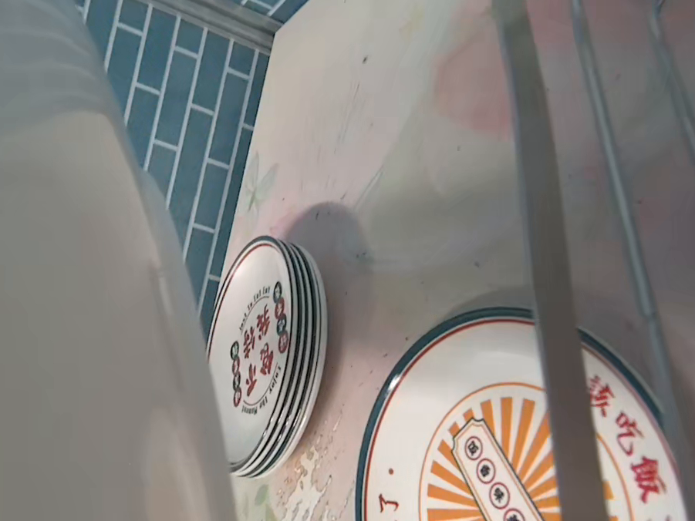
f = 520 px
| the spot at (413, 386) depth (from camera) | 322 mm |
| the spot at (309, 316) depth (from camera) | 398 mm |
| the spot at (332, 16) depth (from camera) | 584 mm |
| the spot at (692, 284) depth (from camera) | 237 mm |
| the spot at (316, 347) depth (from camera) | 394 mm |
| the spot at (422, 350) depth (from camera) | 322 mm |
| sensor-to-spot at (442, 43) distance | 407 mm |
